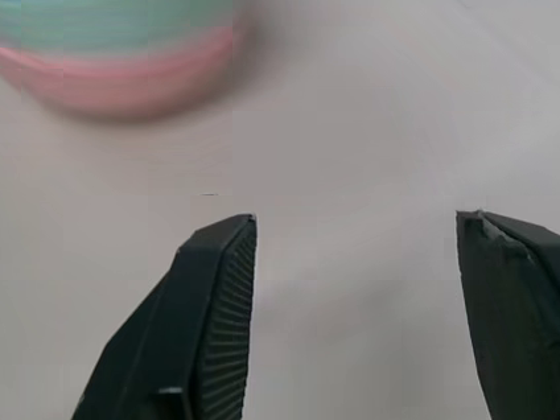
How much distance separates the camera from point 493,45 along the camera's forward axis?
30.6cm

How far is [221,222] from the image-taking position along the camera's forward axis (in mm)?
89

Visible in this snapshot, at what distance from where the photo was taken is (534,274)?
0.069 meters

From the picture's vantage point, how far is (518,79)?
28.7 cm

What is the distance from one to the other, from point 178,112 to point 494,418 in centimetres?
20.7

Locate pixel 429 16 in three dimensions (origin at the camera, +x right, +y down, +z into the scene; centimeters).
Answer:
(9.6, -12.4, 32.2)

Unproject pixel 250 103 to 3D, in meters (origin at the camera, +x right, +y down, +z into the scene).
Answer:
(-0.015, -0.054, 0.262)

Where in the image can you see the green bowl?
(93, 8)

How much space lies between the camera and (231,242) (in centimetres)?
8.0

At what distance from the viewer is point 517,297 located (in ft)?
0.232

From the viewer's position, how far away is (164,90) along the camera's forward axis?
24.3 cm

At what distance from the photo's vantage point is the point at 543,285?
0.067 metres
